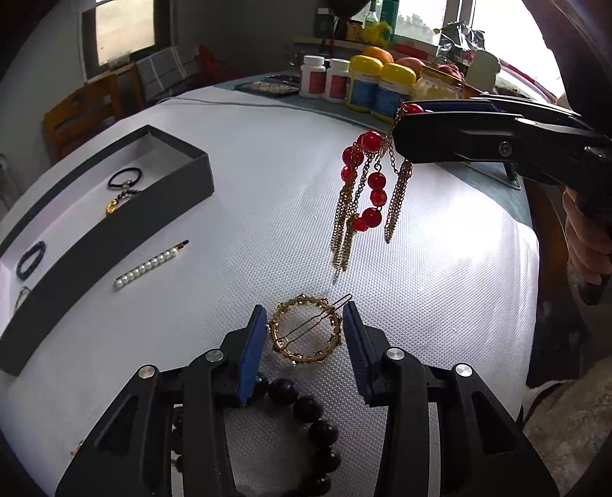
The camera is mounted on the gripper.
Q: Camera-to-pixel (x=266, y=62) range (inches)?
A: 34.4 in or so.
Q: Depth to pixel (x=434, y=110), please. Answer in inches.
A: 3.2 in.
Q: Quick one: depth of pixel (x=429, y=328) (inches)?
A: Approximately 5.2 in.
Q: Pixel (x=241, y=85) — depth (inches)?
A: 17.2 in or so.
